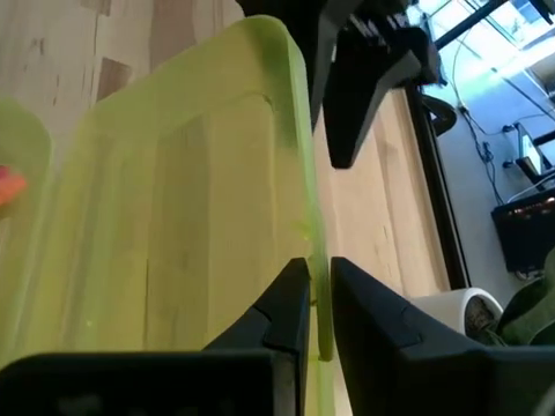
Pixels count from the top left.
Depth reading at the point at (x=379, y=207)?
The depth is 43.1 centimeters.
Work out whether the point at (x=487, y=286) or the point at (x=507, y=91) is the more distant one.
It's the point at (x=507, y=91).
Tell me the distance from the viewpoint to the point at (x=411, y=108).
Close to 56.0 centimeters.
Camera-to-point at (x=45, y=158) range?
It's about 22.9 centimeters away.
ok so the point at (x=401, y=165) and the point at (x=95, y=135), which one is further away from the camera in this shot
I think the point at (x=401, y=165).
